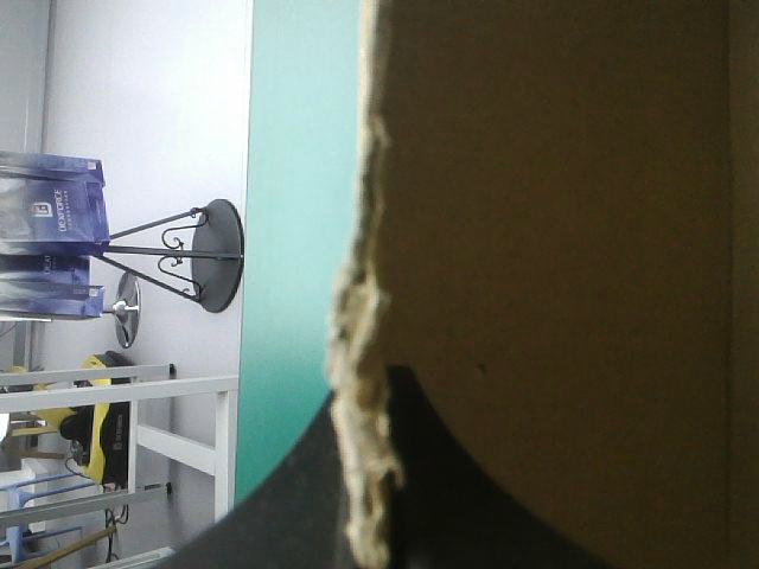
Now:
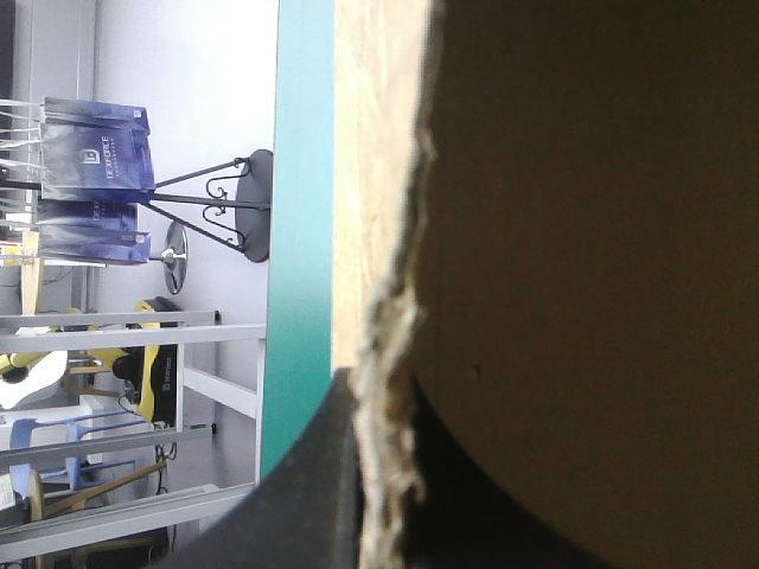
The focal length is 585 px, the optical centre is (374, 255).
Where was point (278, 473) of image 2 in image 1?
on the gripper
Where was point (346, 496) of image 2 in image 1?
on the gripper
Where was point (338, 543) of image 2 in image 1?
on the gripper
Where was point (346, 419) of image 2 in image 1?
on the gripper
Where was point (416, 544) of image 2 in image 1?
on the gripper
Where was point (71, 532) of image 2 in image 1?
out of view
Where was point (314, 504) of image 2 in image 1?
on the gripper
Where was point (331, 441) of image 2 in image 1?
on the gripper
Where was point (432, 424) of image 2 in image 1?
on the gripper
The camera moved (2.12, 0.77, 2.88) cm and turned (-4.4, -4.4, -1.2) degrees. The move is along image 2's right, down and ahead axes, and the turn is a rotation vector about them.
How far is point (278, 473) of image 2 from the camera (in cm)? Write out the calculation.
Same point in image 1: it moves with the camera, so can't triangulate
Depth ≈ 7.9 cm
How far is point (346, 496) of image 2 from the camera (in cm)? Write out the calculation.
Same point in image 1: it moves with the camera, so can't triangulate
Depth ≈ 7.3 cm
